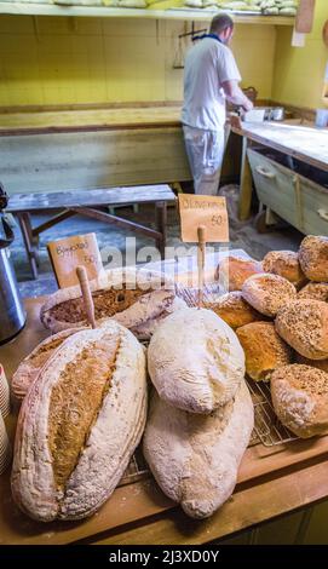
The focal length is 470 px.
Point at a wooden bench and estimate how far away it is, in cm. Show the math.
Pixel: (90, 210)
Edges: (7, 212), (174, 199)
Size in pixels = sqrt((174 - 7)^2 + (212 - 199)^2) = 168 px
Real size: about 131.6 cm
Distance from the camera = focal length * real size / size in pixels = 470 * 131.6 / 168 = 368.2 cm
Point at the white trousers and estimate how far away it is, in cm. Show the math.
Pixel: (205, 157)
Edges: (201, 128), (208, 195)
Size in pixels = sqrt((208 - 201)^2 + (195 - 128)^2) = 67 px
Real size: about 63.8 cm
Distance from the camera = focal length * real size / size in pixels = 470 * 63.8 / 67 = 447.6 cm
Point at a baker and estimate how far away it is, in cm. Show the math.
Pixel: (208, 101)
Edges: (201, 193), (218, 16)
Size in pixels = sqrt((218 - 201)^2 + (193 - 16)^2) = 178 px
Real size: about 159.5 cm
Distance from the camera = focal length * real size / size in pixels = 470 * 159.5 / 178 = 421.2 cm
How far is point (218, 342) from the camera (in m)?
1.55
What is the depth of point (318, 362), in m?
1.67
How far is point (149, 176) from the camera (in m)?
4.84
